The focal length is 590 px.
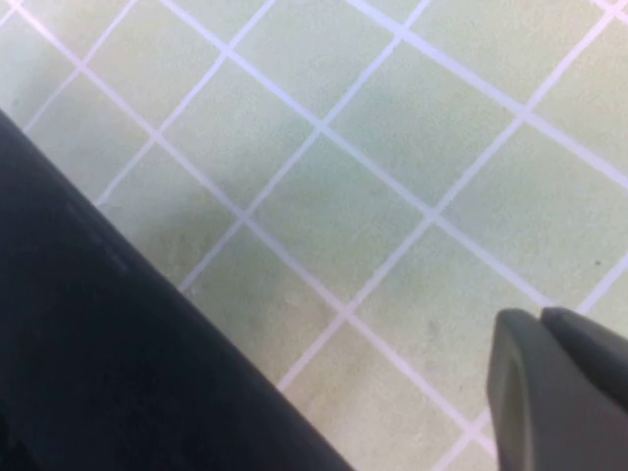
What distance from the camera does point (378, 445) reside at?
180mm

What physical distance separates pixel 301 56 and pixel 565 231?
114 millimetres

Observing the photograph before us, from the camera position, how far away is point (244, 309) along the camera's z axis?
0.206 meters

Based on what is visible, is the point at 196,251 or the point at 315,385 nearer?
the point at 315,385

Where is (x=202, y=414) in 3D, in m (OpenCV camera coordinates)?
(-0.023, 0.036, 0.128)

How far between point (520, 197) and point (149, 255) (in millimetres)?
132

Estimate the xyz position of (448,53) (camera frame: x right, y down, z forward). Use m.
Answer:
(0.047, -0.067, 0.207)

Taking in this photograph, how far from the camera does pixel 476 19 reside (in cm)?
20.7

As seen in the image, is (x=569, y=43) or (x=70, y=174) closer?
(x=569, y=43)

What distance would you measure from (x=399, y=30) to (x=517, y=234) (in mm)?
86

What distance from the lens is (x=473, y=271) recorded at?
185 millimetres

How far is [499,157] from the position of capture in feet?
0.629

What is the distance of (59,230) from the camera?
144 millimetres

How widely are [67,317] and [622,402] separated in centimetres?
11.7

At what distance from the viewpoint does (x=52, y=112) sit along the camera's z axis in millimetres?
256

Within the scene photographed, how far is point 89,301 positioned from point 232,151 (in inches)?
3.90

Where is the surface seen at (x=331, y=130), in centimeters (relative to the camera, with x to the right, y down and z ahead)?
(0.7, -4.2, 21.3)

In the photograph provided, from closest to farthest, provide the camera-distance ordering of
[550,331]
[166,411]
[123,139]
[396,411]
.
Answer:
[550,331], [166,411], [396,411], [123,139]

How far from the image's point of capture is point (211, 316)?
0.209 meters

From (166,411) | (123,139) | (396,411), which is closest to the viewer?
(166,411)

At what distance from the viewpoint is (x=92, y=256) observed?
14.1 cm

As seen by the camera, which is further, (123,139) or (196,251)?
(123,139)
